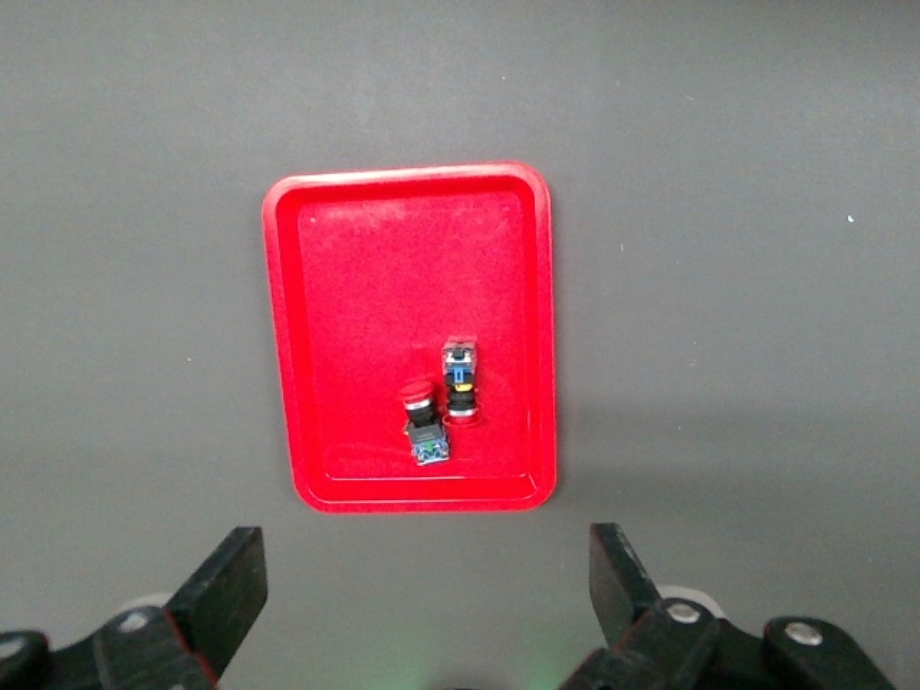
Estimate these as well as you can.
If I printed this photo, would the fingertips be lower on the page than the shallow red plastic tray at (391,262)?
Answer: Yes.
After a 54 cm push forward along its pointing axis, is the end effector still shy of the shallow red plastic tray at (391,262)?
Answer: no
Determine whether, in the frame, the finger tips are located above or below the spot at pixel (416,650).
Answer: In the frame, the finger tips are above the spot at pixel (416,650).
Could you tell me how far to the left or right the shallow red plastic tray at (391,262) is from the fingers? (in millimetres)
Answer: Just about 61 mm left.
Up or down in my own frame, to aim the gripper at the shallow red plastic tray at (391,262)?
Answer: Shift up.
